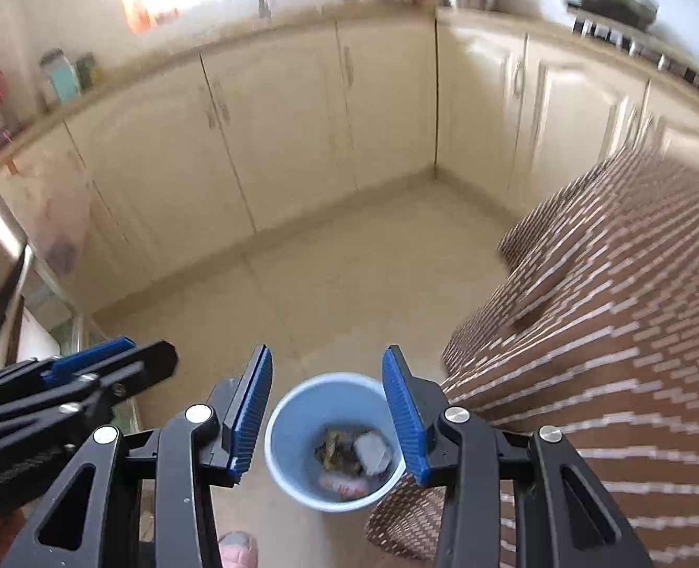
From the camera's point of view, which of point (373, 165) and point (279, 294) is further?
point (373, 165)

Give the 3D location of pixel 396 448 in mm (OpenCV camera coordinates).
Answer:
(101, 341, 605)

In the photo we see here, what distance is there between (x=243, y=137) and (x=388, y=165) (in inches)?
24.22

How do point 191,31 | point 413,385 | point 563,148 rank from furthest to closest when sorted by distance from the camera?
point 191,31 > point 563,148 > point 413,385

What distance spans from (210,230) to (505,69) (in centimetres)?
115.5

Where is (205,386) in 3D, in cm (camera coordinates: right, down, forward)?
(-41.7, 30.4, 84.9)

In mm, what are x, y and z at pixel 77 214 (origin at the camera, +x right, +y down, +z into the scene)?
(-772, -194, 666)

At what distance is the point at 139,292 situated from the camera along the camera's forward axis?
1016 mm

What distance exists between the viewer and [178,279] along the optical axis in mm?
1086

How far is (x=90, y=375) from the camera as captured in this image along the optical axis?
0.319ft

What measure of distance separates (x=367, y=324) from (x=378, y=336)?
5.5 centimetres

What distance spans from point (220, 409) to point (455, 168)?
1.414 meters

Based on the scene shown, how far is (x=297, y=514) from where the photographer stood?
60.6 centimetres

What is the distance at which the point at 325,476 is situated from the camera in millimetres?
626

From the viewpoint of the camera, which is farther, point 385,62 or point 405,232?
point 405,232

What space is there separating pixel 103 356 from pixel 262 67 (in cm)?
92.7

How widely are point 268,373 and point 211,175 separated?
971 mm

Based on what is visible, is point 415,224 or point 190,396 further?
point 415,224

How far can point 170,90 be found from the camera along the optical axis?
2.199ft

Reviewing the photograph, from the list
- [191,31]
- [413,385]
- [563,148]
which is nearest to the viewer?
[413,385]

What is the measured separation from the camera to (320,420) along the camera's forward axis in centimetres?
65.2

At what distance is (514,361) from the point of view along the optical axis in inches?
6.08

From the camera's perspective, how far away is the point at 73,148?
0.598 meters
